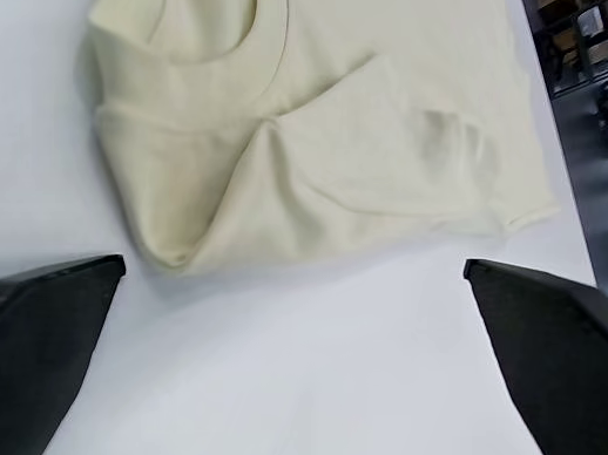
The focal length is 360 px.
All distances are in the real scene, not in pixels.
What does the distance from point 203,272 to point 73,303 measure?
40mm

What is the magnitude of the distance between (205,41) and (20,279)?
0.296 ft

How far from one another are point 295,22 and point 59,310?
138mm

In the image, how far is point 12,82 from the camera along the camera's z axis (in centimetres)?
8.9

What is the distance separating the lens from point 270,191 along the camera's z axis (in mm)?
120

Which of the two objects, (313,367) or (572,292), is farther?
(313,367)

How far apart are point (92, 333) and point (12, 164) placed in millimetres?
46

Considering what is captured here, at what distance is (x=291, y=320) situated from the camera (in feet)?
0.437

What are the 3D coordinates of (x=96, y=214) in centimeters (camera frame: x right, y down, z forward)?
(-5.5, -0.4, 9.5)

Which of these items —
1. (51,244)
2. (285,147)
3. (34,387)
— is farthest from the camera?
(285,147)

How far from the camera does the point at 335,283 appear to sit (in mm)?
152

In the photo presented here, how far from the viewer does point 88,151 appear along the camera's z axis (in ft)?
0.316

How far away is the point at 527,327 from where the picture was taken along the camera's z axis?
7.5cm

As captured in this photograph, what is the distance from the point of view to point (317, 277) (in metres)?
0.145

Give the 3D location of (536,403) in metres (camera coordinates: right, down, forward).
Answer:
(0.046, 0.035, 0.070)

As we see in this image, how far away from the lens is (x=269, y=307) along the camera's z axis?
0.416ft

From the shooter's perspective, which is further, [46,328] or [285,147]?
[285,147]

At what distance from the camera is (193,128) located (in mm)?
109

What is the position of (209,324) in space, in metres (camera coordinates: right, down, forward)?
(-0.030, 0.031, 0.111)

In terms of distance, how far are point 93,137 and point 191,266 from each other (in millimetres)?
44

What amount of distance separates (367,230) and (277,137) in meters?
0.067

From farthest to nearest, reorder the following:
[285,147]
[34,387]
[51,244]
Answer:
[285,147] → [51,244] → [34,387]

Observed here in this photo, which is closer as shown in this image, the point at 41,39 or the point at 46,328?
the point at 46,328
